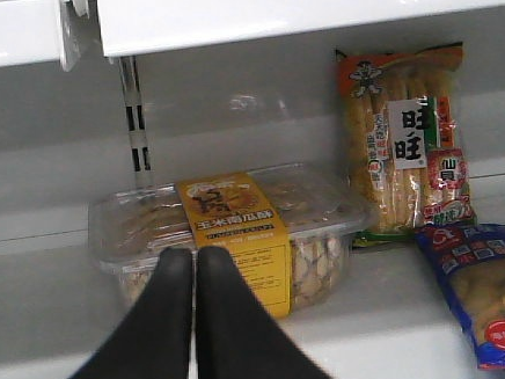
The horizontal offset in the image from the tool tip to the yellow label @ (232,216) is 0.036 m to the right.
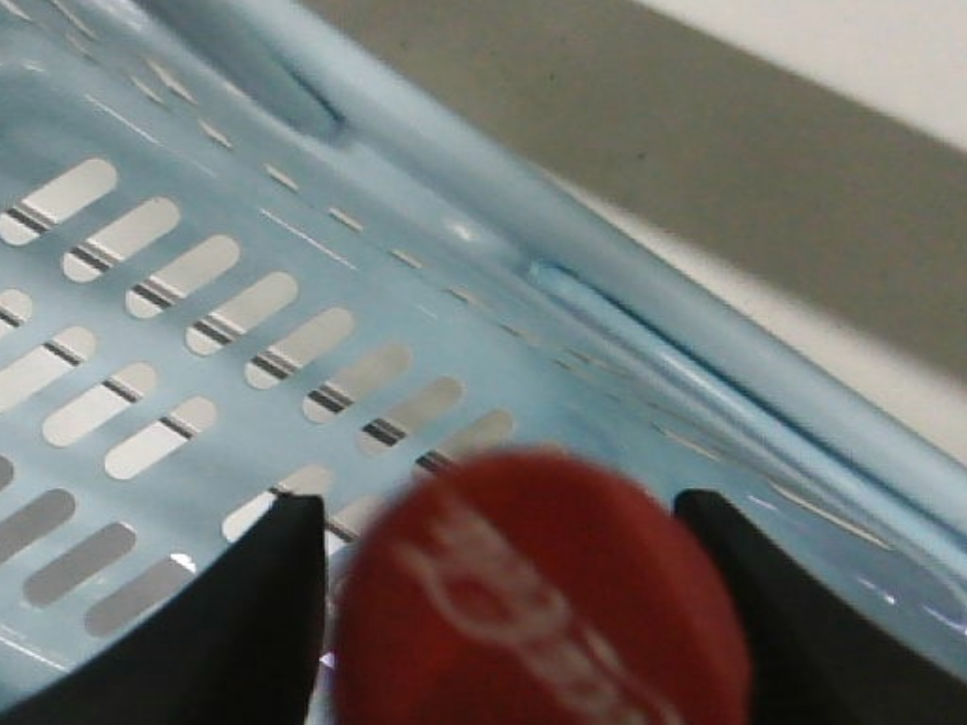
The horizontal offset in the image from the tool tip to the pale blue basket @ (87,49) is 0.103 m to the left.
